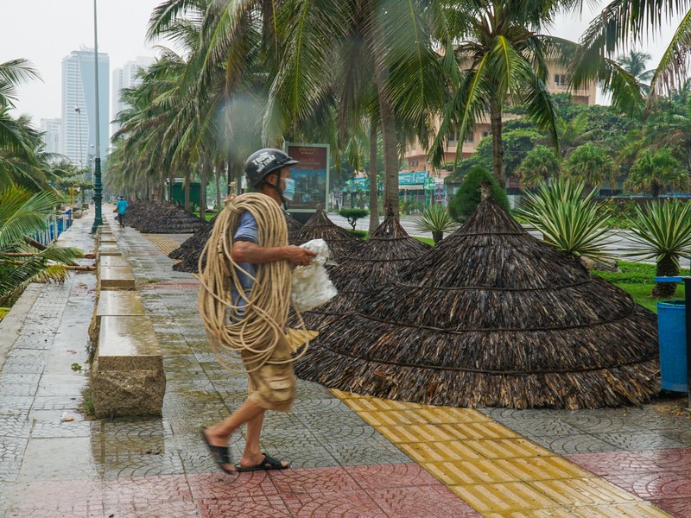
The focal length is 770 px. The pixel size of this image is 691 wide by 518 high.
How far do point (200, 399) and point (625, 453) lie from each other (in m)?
3.24

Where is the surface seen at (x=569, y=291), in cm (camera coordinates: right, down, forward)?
(198, 29, 675)

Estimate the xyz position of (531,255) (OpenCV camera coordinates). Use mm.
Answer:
(1695, -35, 6980)

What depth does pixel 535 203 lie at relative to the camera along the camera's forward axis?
929 centimetres

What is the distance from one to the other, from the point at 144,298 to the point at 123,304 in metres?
5.01

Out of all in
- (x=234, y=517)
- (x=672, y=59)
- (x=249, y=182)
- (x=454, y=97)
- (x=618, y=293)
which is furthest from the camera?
(x=454, y=97)

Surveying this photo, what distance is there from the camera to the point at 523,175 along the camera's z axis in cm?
5712

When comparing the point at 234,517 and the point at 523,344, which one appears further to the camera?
the point at 523,344

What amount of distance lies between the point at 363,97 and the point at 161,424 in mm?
11420

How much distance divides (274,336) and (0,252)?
32.8 ft

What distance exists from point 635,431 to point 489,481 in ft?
5.11

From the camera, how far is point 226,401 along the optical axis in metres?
6.16

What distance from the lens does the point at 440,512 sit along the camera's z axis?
12.9ft

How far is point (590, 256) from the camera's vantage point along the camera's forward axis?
8609mm

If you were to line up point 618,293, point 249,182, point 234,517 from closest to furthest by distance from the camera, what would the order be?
1. point 234,517
2. point 249,182
3. point 618,293

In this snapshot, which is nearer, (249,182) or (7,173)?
(249,182)

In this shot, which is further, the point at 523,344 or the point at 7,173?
the point at 7,173

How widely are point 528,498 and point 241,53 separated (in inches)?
553

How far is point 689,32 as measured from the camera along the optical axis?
10.3 metres

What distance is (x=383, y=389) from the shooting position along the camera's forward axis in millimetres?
6301

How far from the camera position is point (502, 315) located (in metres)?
6.44

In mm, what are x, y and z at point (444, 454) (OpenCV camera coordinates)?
(626, 1237, 4848)

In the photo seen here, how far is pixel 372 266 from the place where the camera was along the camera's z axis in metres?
9.22
